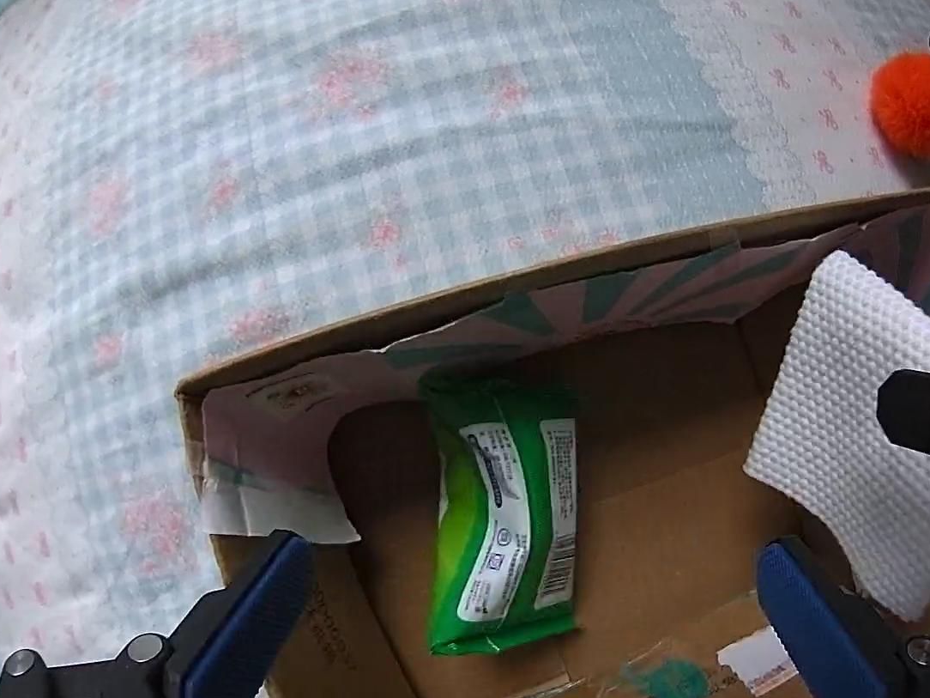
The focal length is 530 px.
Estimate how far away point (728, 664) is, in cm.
18.1
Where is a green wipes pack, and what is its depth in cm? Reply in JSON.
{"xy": [505, 440], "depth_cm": 19.7}
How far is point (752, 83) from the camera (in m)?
0.267
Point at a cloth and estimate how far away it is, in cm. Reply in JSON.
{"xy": [902, 510], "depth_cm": 14.2}
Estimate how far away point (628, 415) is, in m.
0.240
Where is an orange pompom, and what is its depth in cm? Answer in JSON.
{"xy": [920, 106], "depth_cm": 22.6}
